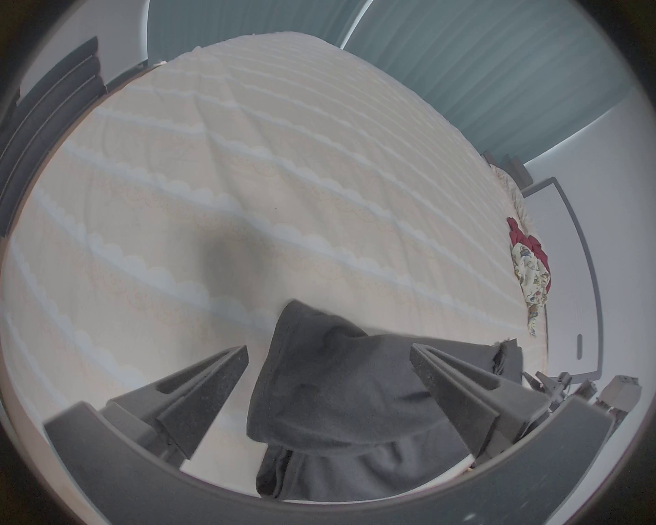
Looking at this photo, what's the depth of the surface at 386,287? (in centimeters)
17.9 cm.
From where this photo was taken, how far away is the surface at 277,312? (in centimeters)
13.1 cm.
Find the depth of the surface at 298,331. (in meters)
0.128 m.
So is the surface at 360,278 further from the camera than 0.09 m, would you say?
Yes.
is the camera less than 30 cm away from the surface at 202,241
Yes.
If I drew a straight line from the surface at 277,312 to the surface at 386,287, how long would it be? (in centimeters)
11.1 cm.
